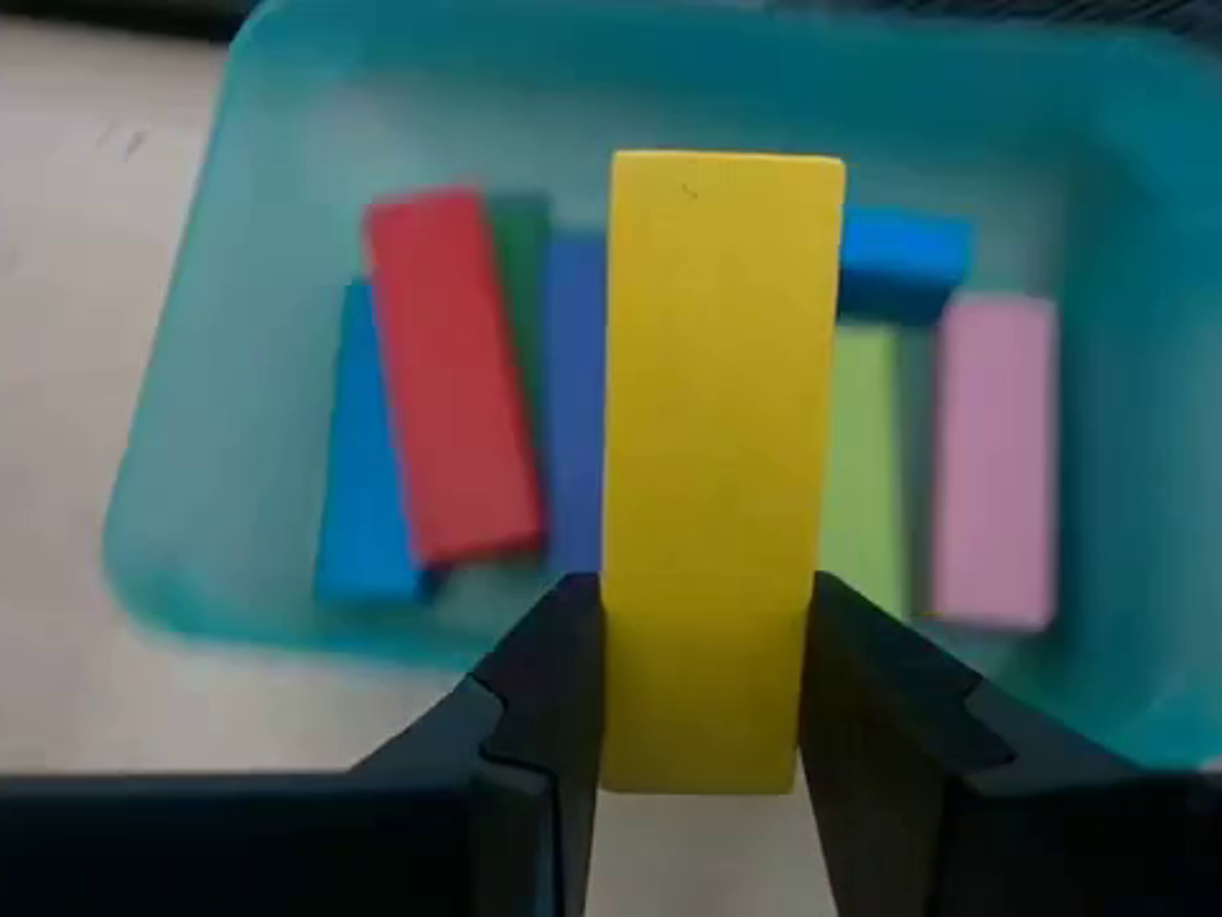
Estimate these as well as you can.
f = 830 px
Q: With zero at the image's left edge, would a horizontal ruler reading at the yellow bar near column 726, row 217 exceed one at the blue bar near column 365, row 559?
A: yes
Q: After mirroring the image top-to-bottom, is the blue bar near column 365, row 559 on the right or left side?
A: left
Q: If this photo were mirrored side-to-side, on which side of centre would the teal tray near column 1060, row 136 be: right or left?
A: left
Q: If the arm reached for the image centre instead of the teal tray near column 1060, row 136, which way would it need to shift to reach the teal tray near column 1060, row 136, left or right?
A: right
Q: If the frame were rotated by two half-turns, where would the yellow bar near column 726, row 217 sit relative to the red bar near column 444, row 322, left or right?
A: right
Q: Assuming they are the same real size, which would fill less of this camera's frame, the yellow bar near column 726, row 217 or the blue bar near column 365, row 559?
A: the blue bar
